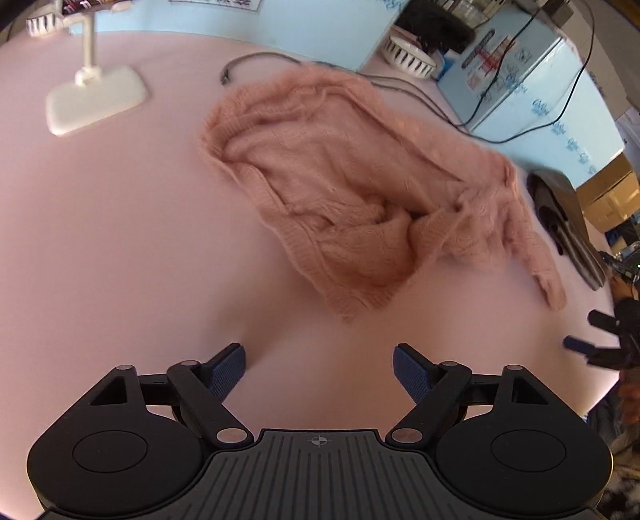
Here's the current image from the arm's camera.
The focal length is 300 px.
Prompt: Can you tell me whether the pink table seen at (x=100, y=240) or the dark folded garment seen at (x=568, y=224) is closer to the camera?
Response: the pink table

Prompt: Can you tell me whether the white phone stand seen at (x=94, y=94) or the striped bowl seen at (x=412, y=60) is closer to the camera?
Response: the white phone stand

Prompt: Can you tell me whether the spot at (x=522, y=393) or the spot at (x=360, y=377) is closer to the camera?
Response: the spot at (x=522, y=393)

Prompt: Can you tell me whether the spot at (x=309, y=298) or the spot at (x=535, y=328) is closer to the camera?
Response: the spot at (x=309, y=298)

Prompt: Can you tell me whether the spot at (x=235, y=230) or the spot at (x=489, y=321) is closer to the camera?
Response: the spot at (x=235, y=230)

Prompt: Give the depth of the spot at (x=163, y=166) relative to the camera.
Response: 7.8 inches

